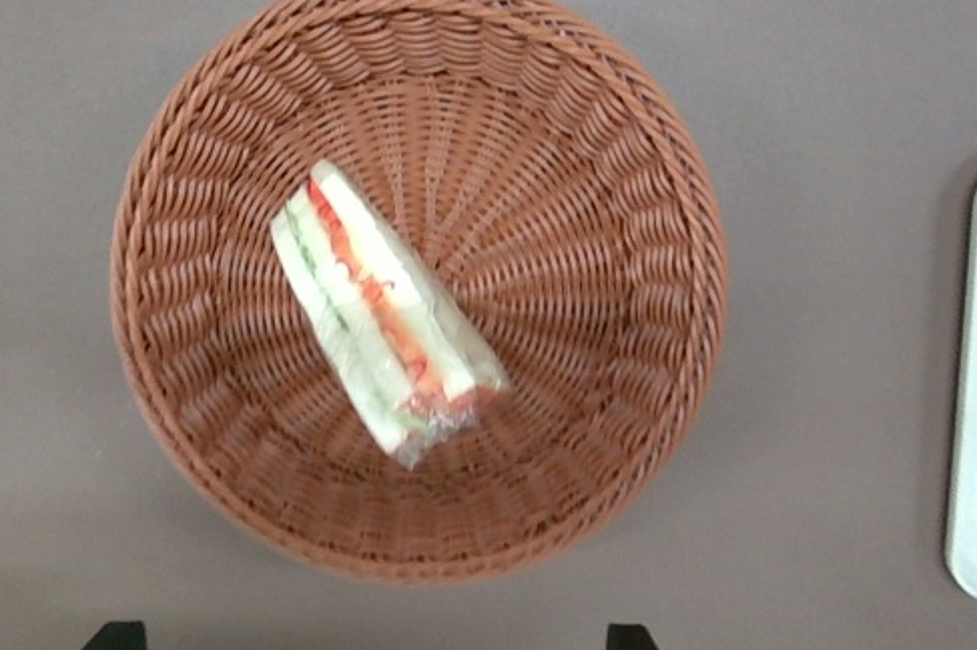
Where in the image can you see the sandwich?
(384, 315)

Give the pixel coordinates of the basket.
(636, 153)

